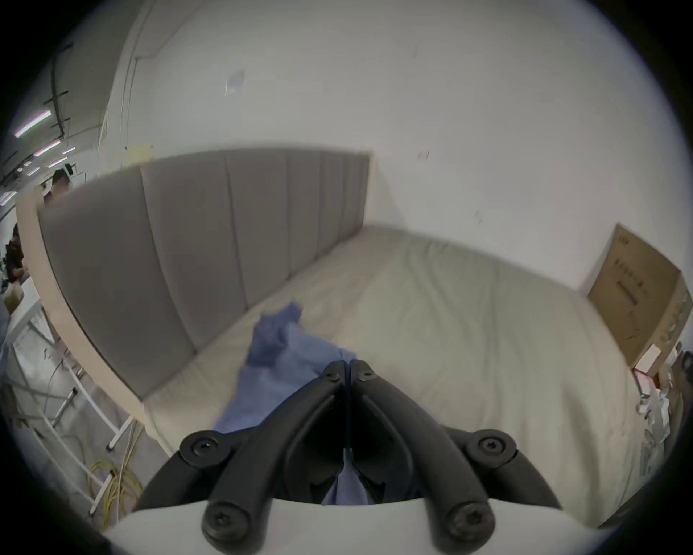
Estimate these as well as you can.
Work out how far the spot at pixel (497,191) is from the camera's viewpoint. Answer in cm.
76.0
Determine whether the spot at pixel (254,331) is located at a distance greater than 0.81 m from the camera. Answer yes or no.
No.
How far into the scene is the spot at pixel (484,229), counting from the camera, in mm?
873
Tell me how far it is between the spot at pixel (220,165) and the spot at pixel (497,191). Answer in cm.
108.0
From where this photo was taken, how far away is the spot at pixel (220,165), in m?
0.279
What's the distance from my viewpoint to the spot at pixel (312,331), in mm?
438
